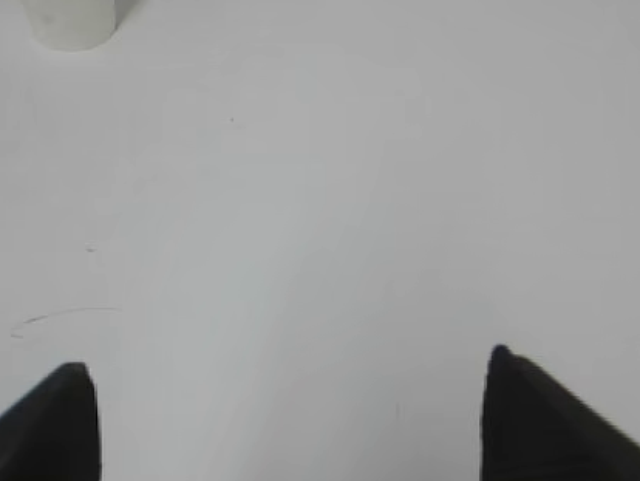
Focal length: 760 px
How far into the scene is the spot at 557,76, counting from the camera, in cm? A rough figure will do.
I'd say 50 centimetres.
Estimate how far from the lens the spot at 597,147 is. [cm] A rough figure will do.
Roughly 46 centimetres.
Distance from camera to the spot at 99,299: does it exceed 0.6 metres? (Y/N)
N
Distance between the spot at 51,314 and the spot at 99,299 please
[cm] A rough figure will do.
Straight line: 2 centimetres.
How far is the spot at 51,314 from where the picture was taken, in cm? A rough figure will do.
Maybe 36 centimetres.
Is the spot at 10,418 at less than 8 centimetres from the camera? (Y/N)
N
